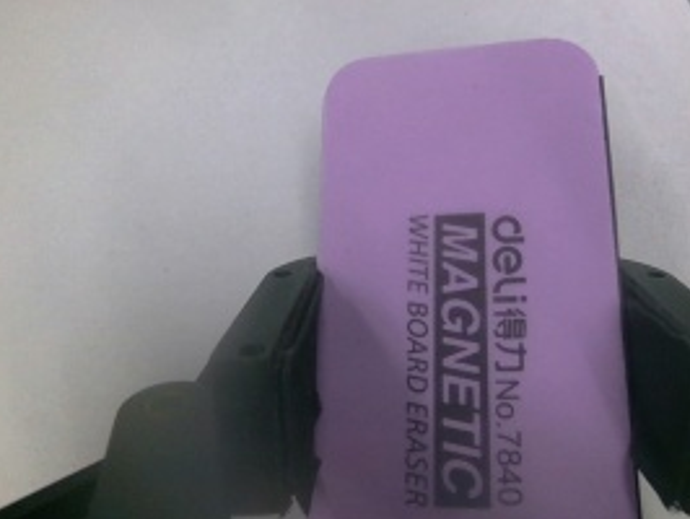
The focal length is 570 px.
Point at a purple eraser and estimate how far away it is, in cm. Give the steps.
Location: (475, 478)
Opposite edges: (322, 308), (618, 308)
Size in pixels = 618 - 322 = 296 px
Real size ≈ 4.1 cm
Depth = focal length * real size / size in pixels = 570 * 4.1 / 296 = 7.9 cm
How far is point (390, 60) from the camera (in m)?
0.089
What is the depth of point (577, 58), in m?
0.084
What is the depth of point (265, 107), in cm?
14.3
